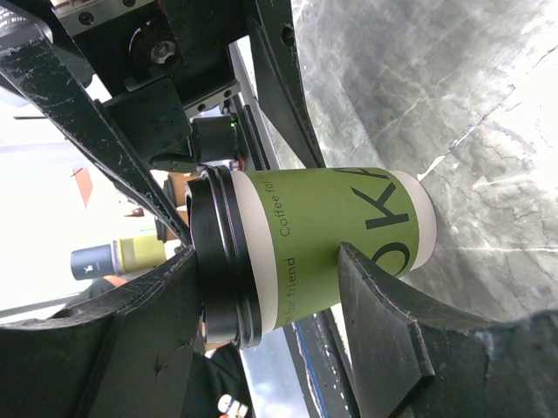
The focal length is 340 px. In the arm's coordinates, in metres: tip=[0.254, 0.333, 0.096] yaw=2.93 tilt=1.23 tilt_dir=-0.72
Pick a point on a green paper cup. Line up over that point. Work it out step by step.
Green paper cup: pixel (295, 213)
Going straight down, the gripper lands at: (401, 224)
Offset right in the picture ≈ 0.002 m
Offset up in the picture ≈ 0.016 m
Picture right, in the arm's axes = (cos(yaw), sin(yaw)) = (cos(2.93), sin(2.93)) = (-0.978, 0.210)
Picture up, in the arm's axes = (-sin(yaw), cos(yaw)) = (-0.210, -0.978)
Move = offset right * picture right + offset up * picture up = 0.002 * (-0.978, 0.210) + 0.016 * (-0.210, -0.978) = (-0.005, -0.015) m
Goal = tip + move = (0.254, 0.333) + (-0.005, -0.015) = (0.249, 0.318) m
Length of the move = sqrt((-0.005)^2 + (-0.015)^2) = 0.016 m
Lined up to begin with (within 0.02 m)? 0.016 < 0.02, so yes
